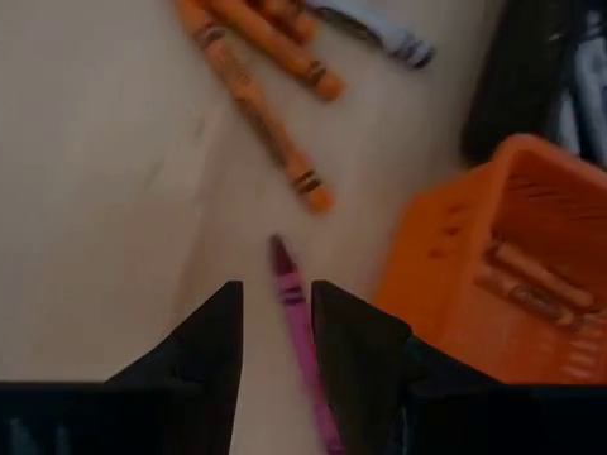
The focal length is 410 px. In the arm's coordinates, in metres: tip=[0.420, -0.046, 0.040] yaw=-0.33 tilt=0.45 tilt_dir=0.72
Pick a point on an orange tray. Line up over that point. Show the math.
Orange tray: at (530, 273)
Going straight down, the gripper lands at: (250, 288)
Gap right in the picture ≈ 0.120 m
Gap up in the picture ≈ 0.003 m
Picture right, in the arm's axes = (cos(yaw), sin(yaw)) = (cos(-0.33), sin(-0.33)) = (0.946, -0.324)
Picture up, in the arm's axes = (-sin(yaw), cos(yaw)) = (0.324, 0.946)
Move = gap right * picture right + gap up * picture up = 0.120 * (0.946, -0.324) + 0.003 * (0.324, 0.946) = (0.114, -0.036) m
Target = tip + move = (0.420, -0.046) + (0.114, -0.036) = (0.534, -0.082) m
Length of the move = sqrt(0.114^2 + (-0.036)^2) = 0.120 m
Already lined up (within 0.02 m)? 0.120 >= 0.02, so no
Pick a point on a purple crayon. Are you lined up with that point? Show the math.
Purple crayon: at (286, 285)
Going straight down, the gripper lands at: (250, 288)
Gap right in the picture ≈ 0.012 m
Gap up in the picture ≈ 0.001 m
Picture right, in the arm's axes = (cos(yaw), sin(yaw)) = (cos(-0.33), sin(-0.33)) = (0.946, -0.324)
Picture up, in the arm's axes = (-sin(yaw), cos(yaw)) = (0.324, 0.946)
Move = gap right * picture right + gap up * picture up = 0.012 * (0.946, -0.324) + 0.001 * (0.324, 0.946) = (0.012, -0.003) m
Target = tip + move = (0.420, -0.046) + (0.012, -0.003) = (0.432, -0.049) m
Length of the move = sqrt(0.012^2 + (-0.003)^2) = 0.012 m
Lined up (within 0.02 m)? 0.012 < 0.02, so yes
